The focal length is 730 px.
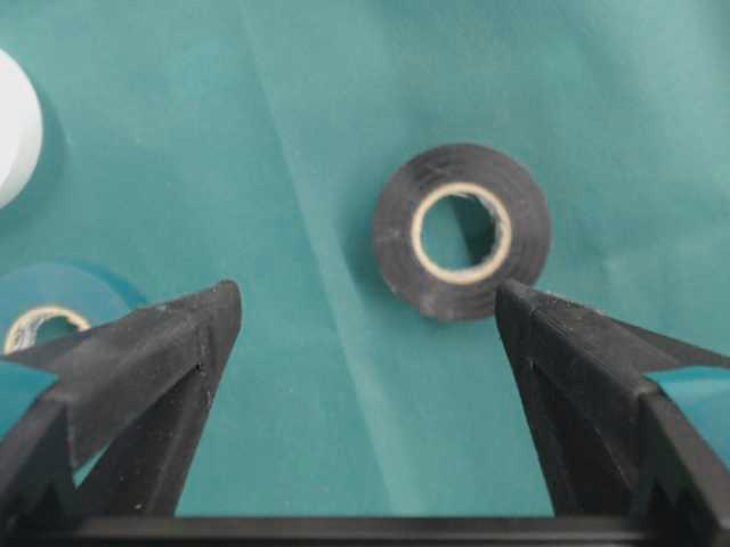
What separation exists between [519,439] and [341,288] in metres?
0.095

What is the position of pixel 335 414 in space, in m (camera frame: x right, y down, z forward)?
(-0.007, 0.060, 0.300)

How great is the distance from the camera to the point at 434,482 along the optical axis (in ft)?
0.983

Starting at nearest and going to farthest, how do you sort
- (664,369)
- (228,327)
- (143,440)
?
1. (664,369)
2. (143,440)
3. (228,327)

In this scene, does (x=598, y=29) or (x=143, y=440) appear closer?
(x=143, y=440)

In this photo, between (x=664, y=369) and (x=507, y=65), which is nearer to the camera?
(x=664, y=369)

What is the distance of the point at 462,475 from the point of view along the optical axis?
0.299 meters

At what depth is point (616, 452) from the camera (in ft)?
0.342

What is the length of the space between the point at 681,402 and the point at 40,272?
0.253 m

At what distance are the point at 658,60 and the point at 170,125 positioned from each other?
0.645 ft

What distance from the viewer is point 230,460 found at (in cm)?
30.3

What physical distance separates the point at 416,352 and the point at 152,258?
0.379 ft

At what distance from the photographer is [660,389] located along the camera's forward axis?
0.096 metres

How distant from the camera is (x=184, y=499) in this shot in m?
0.306

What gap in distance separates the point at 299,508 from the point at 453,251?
0.410ft

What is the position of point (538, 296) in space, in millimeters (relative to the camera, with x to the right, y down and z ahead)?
(37, 6, 146)

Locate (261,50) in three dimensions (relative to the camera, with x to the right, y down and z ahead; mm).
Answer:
(-37, -88, 292)

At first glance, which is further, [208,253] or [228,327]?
[208,253]

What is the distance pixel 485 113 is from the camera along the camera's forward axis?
289 mm

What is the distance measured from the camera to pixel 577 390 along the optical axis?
0.116 metres

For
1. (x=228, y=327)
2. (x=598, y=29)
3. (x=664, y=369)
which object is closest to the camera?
(x=664, y=369)

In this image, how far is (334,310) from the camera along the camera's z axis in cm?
29.7

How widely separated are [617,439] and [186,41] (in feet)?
0.811
